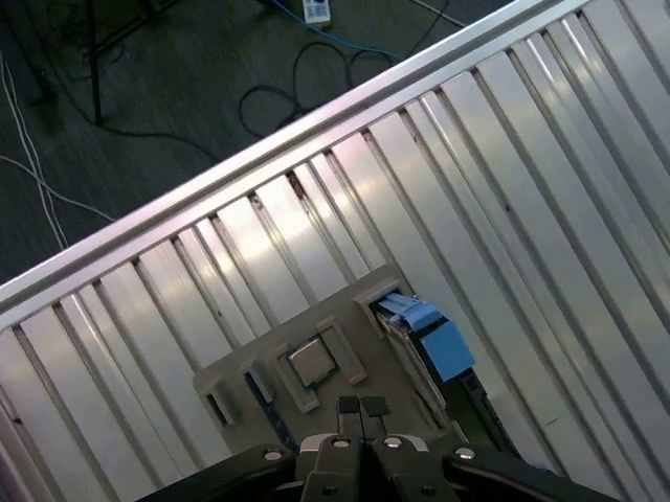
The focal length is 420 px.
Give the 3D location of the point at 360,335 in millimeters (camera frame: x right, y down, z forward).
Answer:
(25, 70, 368)

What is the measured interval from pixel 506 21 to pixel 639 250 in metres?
0.25

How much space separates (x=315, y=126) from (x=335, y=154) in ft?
0.10

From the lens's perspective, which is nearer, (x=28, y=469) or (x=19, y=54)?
(x=28, y=469)

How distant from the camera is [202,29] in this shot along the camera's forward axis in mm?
1224

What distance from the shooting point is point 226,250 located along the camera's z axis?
0.38 m

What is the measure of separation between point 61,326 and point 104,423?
94 mm

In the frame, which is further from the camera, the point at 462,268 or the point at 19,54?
the point at 19,54

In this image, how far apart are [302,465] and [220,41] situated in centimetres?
135.4

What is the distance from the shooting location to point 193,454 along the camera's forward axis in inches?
14.47

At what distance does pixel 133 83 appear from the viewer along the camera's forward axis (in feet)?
3.98

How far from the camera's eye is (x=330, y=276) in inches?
14.88

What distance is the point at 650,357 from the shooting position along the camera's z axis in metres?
0.39

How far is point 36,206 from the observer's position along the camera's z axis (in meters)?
1.20

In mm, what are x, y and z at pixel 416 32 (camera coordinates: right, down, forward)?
(256, -683, 1262)

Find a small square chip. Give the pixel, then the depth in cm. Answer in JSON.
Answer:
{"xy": [311, 362], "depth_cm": 35.7}

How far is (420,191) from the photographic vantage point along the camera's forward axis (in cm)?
38.5
